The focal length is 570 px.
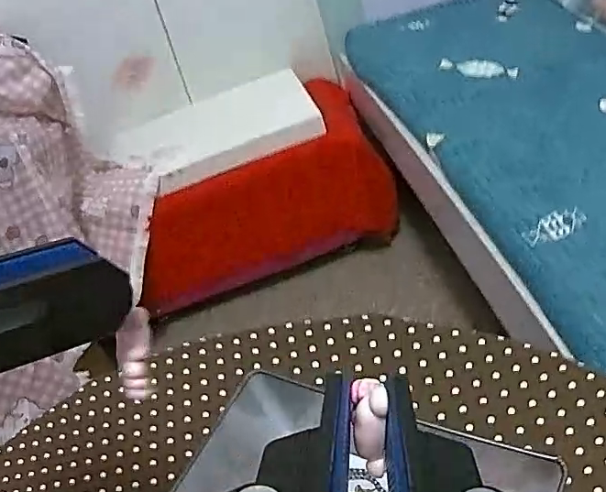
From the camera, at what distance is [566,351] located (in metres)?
0.623

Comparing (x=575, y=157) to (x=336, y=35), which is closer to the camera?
(x=575, y=157)

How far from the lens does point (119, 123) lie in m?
1.381

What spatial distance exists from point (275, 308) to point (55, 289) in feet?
4.032

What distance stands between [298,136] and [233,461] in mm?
1006

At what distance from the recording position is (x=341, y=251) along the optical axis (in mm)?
1413

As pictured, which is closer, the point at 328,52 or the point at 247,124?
the point at 247,124

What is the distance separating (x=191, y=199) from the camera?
1.161 metres

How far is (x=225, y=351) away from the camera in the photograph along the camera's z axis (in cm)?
35.4

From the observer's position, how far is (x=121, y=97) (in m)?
1.342

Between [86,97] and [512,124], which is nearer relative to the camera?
[512,124]

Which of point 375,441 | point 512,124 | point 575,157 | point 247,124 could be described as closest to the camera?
point 375,441

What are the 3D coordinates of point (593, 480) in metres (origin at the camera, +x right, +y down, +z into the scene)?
(0.136, 0.113, 0.228)

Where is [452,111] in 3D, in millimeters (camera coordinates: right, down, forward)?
(269, -247, 988)

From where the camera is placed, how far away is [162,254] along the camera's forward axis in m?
1.213

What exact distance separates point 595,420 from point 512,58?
100.3cm

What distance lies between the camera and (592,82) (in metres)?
0.954

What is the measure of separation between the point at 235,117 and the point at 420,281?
0.565 metres

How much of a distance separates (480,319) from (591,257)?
1.662 feet

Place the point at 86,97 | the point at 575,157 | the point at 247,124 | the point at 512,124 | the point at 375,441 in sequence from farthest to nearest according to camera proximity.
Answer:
the point at 86,97 → the point at 247,124 → the point at 512,124 → the point at 575,157 → the point at 375,441

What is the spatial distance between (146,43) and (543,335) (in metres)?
1.100

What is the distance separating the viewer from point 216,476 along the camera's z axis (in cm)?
22.0

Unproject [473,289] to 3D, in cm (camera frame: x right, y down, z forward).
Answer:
(37.9, 9.6, 122.2)
